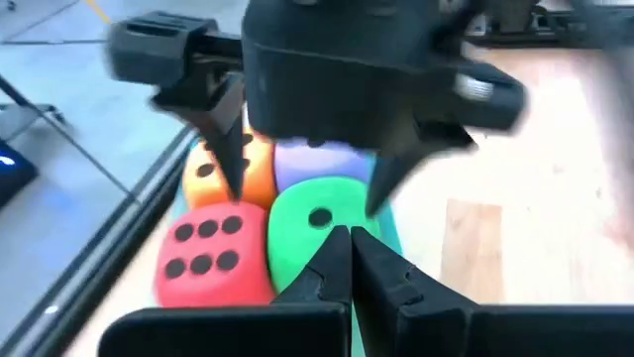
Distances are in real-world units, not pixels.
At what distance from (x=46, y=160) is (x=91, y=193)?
0.58 m

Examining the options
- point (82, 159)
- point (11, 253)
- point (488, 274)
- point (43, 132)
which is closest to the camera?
point (488, 274)

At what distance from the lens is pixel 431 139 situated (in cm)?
15.9

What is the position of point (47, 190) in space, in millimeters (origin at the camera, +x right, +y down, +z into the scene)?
(-1493, 50, 1737)

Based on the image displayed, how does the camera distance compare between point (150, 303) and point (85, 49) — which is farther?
point (85, 49)

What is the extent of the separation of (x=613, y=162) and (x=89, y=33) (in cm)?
420.2

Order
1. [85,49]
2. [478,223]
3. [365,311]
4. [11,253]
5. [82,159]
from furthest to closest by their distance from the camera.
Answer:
[85,49] > [82,159] > [11,253] > [478,223] > [365,311]

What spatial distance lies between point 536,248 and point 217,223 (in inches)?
9.94

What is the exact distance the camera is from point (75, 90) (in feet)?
8.12

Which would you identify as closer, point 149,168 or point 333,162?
point 333,162

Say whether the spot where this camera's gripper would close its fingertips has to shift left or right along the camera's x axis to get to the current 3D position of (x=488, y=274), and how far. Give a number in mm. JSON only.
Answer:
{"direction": "right", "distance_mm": 125}

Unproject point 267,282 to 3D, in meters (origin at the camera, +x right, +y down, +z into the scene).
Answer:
(-0.036, 0.070, 0.223)

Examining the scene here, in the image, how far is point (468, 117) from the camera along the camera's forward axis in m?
0.14

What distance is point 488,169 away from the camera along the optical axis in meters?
0.32

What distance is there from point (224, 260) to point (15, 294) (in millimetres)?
1701

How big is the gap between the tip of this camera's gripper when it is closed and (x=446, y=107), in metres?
0.07

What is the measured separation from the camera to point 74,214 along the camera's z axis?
1.58 m

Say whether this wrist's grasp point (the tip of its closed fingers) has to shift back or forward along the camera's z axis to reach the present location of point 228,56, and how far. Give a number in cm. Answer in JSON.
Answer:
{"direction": "forward", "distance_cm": 4.5}

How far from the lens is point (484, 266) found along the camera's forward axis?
0.26m

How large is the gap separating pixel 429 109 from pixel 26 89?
3.61 m

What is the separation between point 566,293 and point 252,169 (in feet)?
0.84

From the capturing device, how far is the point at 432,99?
13.2 centimetres

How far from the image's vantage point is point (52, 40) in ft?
10.78

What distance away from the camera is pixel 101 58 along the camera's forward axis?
9.187ft

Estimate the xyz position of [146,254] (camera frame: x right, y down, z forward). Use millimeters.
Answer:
(-177, 74, 325)

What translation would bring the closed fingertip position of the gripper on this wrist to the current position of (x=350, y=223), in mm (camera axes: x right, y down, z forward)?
(10, 9, 104)

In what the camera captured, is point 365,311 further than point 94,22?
No
